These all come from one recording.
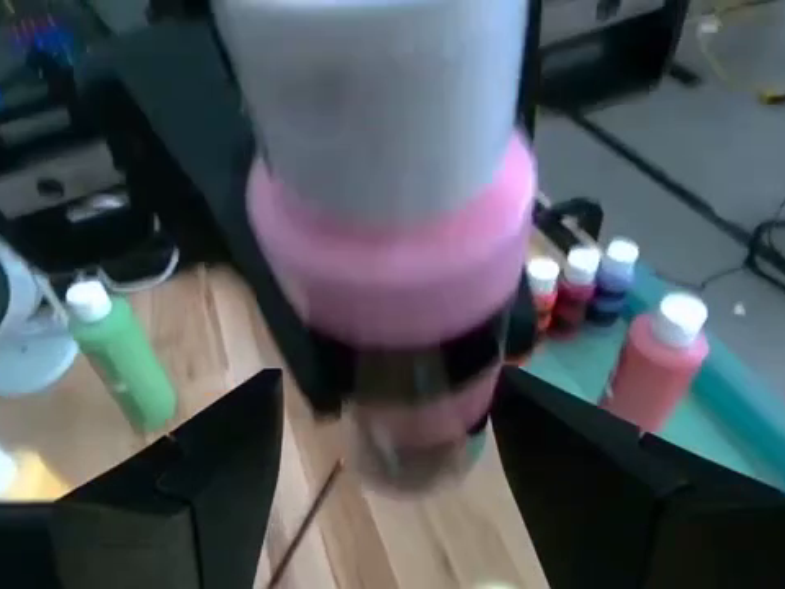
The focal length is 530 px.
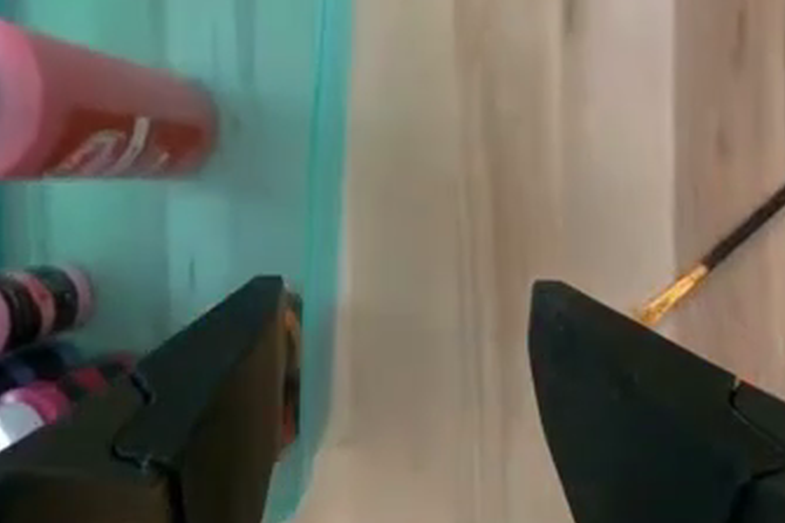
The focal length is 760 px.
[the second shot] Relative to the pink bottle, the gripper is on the right.
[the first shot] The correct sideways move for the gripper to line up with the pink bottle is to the right.
